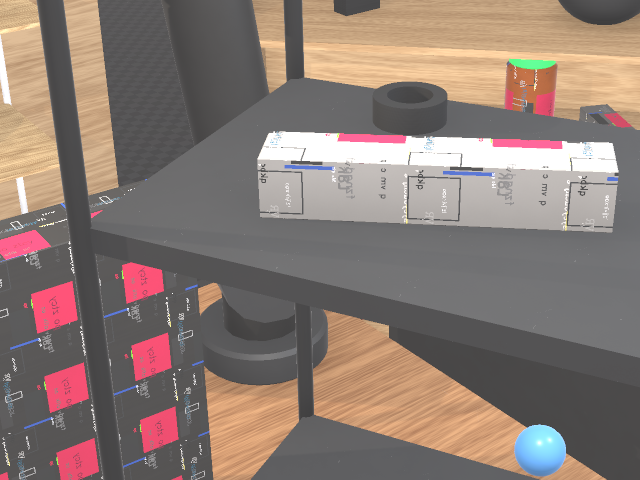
<question>What distance separates the box seen at <439, 181> from the camera?</question>
<answer>66.2 cm.</answer>
<question>camera to the ball seen at <540, 450> distance pls</question>
<answer>96.6 cm.</answer>
<question>How far back is the surface at <179, 145> relative to the surface at <35, 187>, as seen by the camera?</question>
<answer>124.3 cm.</answer>
<question>Give the depth of the surface at <93, 131> relative to the camera.</question>
<answer>217.8 cm.</answer>
<question>Nearer to camera: the surface at <255, 335>, or the surface at <275, 206>?</question>
<answer>The surface at <275, 206>.</answer>
<question>how far away is the surface at <103, 290> from the camera in this shot</question>
<answer>80.7 cm.</answer>
<question>Compute the depth of the surface at <497, 2> in camera coordinates.</question>
<answer>190.5 cm.</answer>
